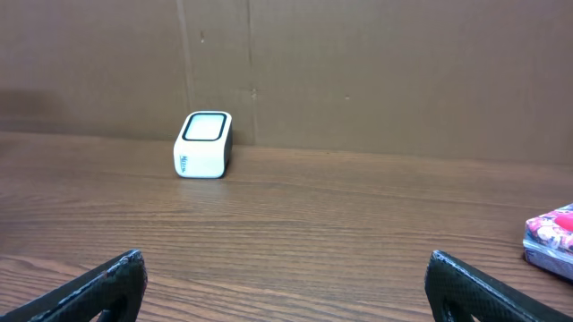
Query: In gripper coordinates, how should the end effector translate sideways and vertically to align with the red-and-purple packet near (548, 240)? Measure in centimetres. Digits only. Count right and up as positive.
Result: [28.1, -13.5]
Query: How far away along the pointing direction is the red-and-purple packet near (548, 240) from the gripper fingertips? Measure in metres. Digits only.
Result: 0.175
